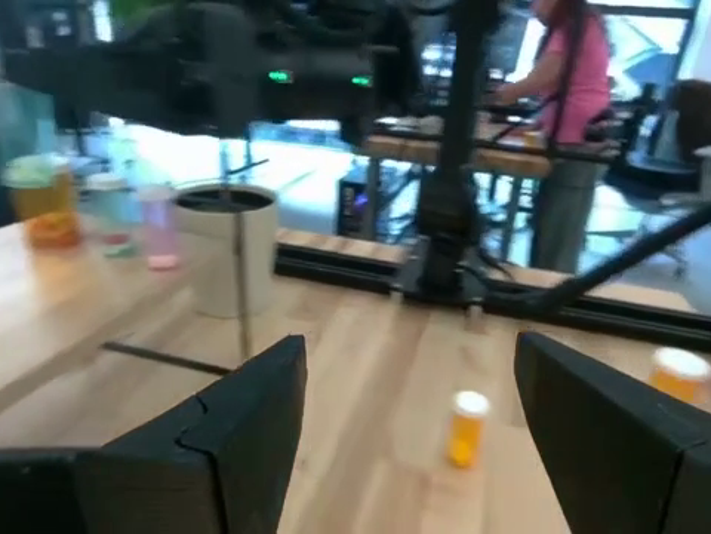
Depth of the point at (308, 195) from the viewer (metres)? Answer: around 3.773 metres
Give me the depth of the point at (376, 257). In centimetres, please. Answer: around 79.4 centimetres
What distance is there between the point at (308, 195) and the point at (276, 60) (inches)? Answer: around 139.1 inches
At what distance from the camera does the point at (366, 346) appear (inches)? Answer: around 21.8 inches
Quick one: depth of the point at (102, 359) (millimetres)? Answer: around 502 millimetres
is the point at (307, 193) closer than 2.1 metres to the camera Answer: no
